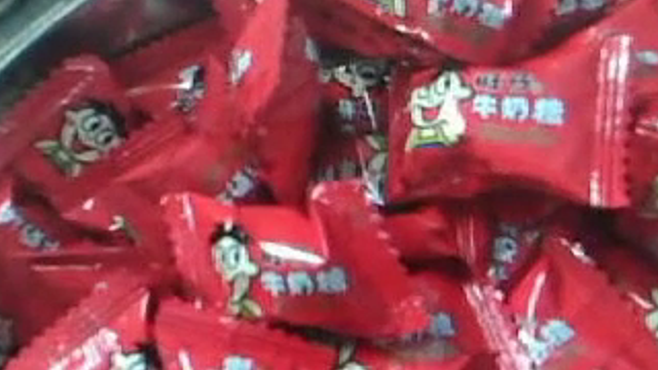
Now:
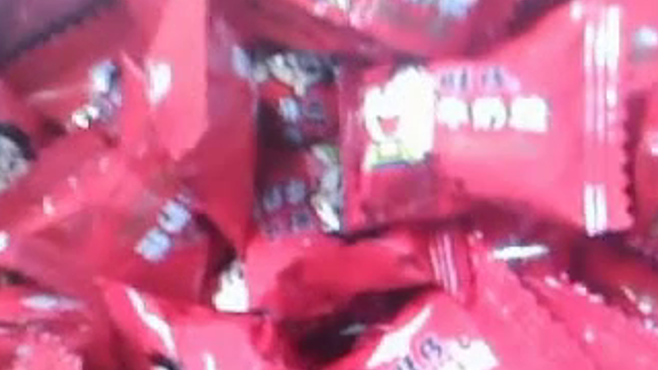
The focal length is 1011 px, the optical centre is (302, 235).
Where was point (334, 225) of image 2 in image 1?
[377, 197]
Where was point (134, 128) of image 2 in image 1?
[214, 108]
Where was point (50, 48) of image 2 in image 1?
[148, 52]
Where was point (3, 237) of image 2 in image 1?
[91, 200]
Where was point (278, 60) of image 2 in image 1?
[341, 68]
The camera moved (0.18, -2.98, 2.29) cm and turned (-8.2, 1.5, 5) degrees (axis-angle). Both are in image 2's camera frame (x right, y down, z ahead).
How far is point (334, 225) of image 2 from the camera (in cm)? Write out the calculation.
Same point in image 1: (377, 197)
Lens distortion: small
With the camera's turn undone = (377, 197) rotated by (8.2, -1.5, -5) degrees = (341, 45)
Disparity in y = 45 − 225 = -180 px
Pixels from centre = 45 − 235 = -190 px
Depth = (focal length × move down − pixels from centre × move ahead) / disparity = (1011 × (-2.98) − (-190) × 2.29) / (-180) = (-3012.78 − (-435.1)) / (-180) = -2577.68 / (-180) = 14.3 cm
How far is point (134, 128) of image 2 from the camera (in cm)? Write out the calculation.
Same point in image 1: (214, 108)
Lens distortion: small
With the camera's turn undone = (214, 108) rotated by (8.2, -1.5, -5) degrees = (167, -33)
Disparity in y = -33 − 128 = -161 px
Pixels from centre = -33 − 235 = -268 px
Depth = (focal length × move down − pixels from centre × move ahead) / disparity = (1011 × (-2.98) − (-268) × 2.29) / (-161) = (-3012.78 − (-613.72)) / (-161) = -2399.06 / (-161) = 14.9 cm
